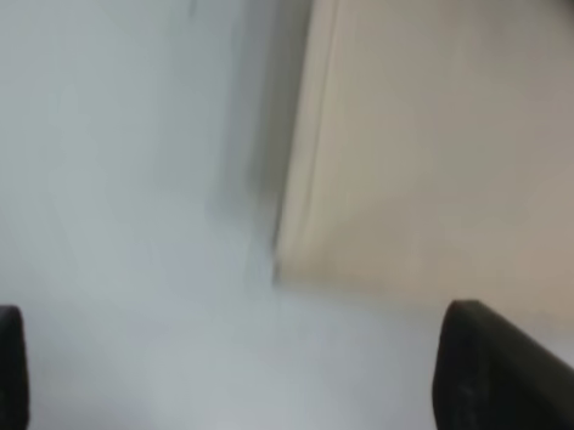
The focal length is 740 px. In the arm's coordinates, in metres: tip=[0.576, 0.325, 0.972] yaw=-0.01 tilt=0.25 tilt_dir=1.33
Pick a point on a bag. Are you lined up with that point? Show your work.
Bag: pixel (435, 124)
Going straight down, the gripper lands at: (187, 161)
Gap right in the image ≈ 0.108 m
Gap up in the image ≈ 0.020 m
Image right, in the arm's axes = (cos(yaw), sin(yaw)) = (cos(-0.01), sin(-0.01)) = (1.000, -0.010)
Image up, in the arm's axes = (-sin(yaw), cos(yaw)) = (0.010, 1.000)
Move = gap right · image right + gap up · image up = 0.108 · (1.000, -0.010) + 0.020 · (0.010, 1.000) = (0.108, 0.019) m
Target = tip + move = (0.576, 0.325) + (0.108, 0.019) = (0.684, 0.344) m
Length of the move = √(0.108² + 0.019²) = 0.110 m
Lined up (within 0.02 m)? 0.110 ≥ 0.02, so no
